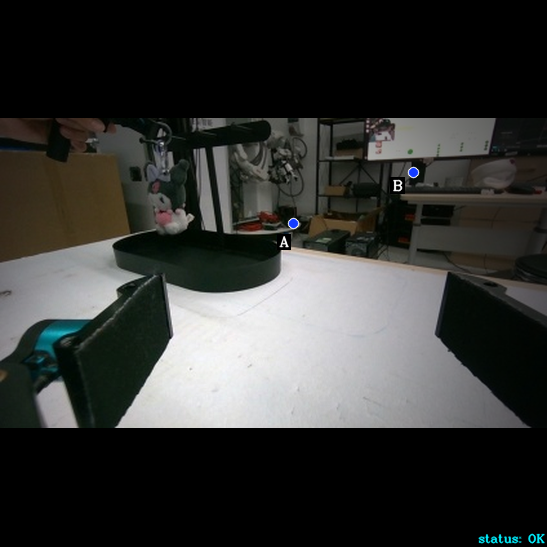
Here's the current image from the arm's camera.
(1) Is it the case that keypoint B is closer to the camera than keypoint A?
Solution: yes
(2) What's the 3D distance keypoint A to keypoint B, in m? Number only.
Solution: 1.72
